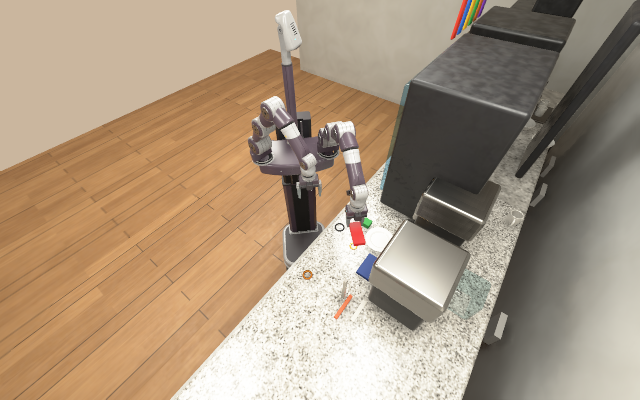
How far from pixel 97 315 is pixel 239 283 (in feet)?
3.858

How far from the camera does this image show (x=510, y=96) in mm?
1022

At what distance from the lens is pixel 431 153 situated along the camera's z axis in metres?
1.280

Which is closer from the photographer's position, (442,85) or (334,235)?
(442,85)

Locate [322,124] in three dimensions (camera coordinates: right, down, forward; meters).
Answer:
(0.038, -1.134, 3.969)

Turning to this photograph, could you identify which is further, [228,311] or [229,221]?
[229,221]

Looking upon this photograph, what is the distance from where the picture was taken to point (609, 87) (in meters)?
2.539

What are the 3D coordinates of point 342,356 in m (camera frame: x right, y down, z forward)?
(0.101, 0.703, 1.187)

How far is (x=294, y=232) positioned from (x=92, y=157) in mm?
3135

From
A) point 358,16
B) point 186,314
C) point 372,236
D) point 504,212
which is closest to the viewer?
point 372,236

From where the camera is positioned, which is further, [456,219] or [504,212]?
[504,212]

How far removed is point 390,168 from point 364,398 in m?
1.102

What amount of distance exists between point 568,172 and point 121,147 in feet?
16.813

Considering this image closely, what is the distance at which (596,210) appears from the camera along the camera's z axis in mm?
1532

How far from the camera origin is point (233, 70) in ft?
16.924

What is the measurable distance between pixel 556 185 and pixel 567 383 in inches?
79.46

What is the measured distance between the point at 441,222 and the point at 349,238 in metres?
0.519

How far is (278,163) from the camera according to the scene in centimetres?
148.6

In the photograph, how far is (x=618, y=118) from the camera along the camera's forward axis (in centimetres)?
195.0

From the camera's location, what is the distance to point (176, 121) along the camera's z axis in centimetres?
405.4

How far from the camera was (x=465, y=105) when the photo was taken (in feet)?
3.450

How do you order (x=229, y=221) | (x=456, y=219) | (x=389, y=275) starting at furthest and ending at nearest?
(x=229, y=221) > (x=456, y=219) > (x=389, y=275)

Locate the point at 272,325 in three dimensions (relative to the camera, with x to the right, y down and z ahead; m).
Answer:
(-0.229, 0.605, 1.274)
